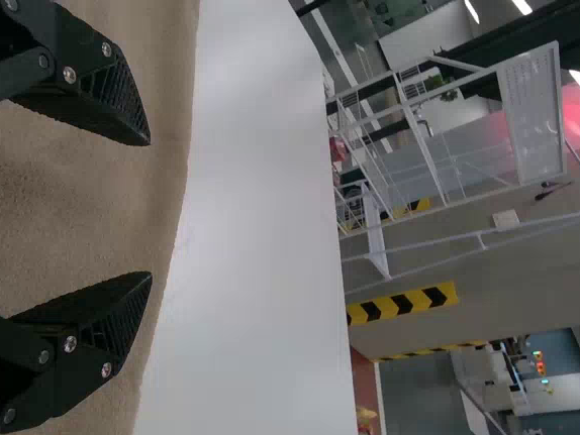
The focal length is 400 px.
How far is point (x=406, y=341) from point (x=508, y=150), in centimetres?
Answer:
136.8 cm.
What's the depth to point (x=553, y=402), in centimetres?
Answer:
1141.3 cm.
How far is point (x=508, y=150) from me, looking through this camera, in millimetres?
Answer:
2295 mm.
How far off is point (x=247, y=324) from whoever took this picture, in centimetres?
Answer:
38.7 cm.
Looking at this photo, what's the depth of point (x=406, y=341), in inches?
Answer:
104.5 in.
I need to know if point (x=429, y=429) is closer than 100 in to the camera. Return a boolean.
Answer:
False
